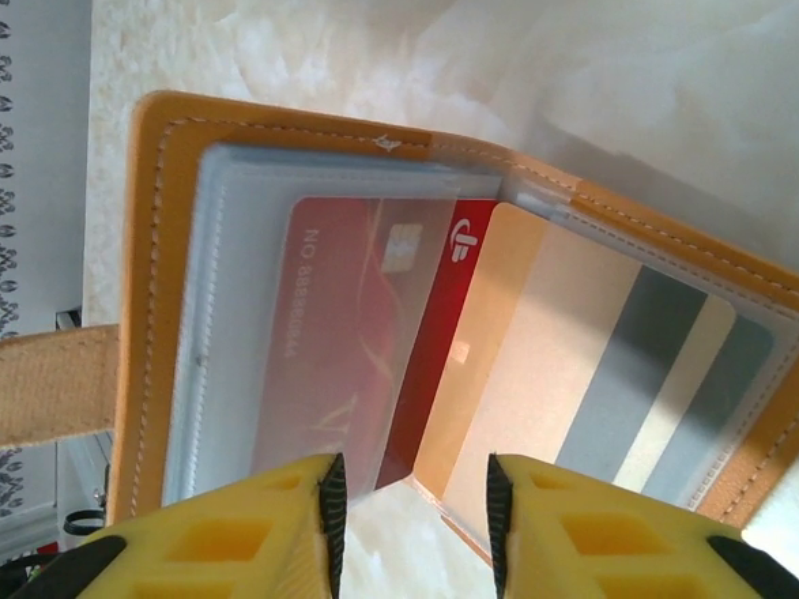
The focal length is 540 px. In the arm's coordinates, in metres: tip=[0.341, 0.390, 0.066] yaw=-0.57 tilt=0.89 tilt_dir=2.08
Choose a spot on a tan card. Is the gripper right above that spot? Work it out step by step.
Tan card: at (523, 380)
Spot straight below the gripper: (561, 418)
Gap right in the image ≈ -0.010 m
Gap up in the image ≈ 0.007 m
Image right, in the arm's axes = (cos(yaw), sin(yaw)) = (cos(-0.57), sin(-0.57)) = (0.842, -0.540)
Image up, in the arm's axes = (-sin(yaw), cos(yaw)) = (0.540, 0.842)
Move = gap right × image right + gap up × image up = -0.010 × (0.842, -0.540) + 0.007 × (0.540, 0.842) = (-0.005, 0.011) m
New position = tip + move = (0.341, 0.390) + (-0.005, 0.011) = (0.336, 0.401) m
Length of the move = √((-0.005)² + 0.011²) = 0.012 m
Lined up (within 0.02 m)? 0.012 < 0.02, so yes
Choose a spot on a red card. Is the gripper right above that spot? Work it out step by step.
Red card: at (433, 341)
Spot straight below the gripper: (561, 418)
Gap right in the image ≈ -0.030 m
Gap up in the image ≈ 0.015 m
Image right, in the arm's axes = (cos(yaw), sin(yaw)) = (cos(-0.57), sin(-0.57)) = (0.842, -0.540)
Image up, in the arm's axes = (-sin(yaw), cos(yaw)) = (0.540, 0.842)
Move = gap right × image right + gap up × image up = -0.030 × (0.842, -0.540) + 0.015 × (0.540, 0.842) = (-0.017, 0.029) m
New position = tip + move = (0.341, 0.390) + (-0.017, 0.029) = (0.324, 0.419) m
Length of the move = √((-0.017)² + 0.029²) = 0.034 m
Lined up (within 0.02 m)? 0.034 ≥ 0.02, so no
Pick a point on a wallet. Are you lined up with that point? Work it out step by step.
Wallet: at (149, 286)
Spot straight below the gripper: (561, 418)
Gap right in the image ≈ -0.023 m
Gap up in the image ≈ 0.035 m
Image right, in the arm's axes = (cos(yaw), sin(yaw)) = (cos(-0.57), sin(-0.57)) = (0.842, -0.540)
Image up, in the arm's axes = (-sin(yaw), cos(yaw)) = (0.540, 0.842)
Move = gap right × image right + gap up × image up = -0.023 × (0.842, -0.540) + 0.035 × (0.540, 0.842) = (0.000, 0.042) m
New position = tip + move = (0.341, 0.390) + (0.000, 0.042) = (0.341, 0.432) m
Length of the move = √(0.000² + 0.042²) = 0.042 m
Lined up (within 0.02 m)? 0.042 ≥ 0.02, so no
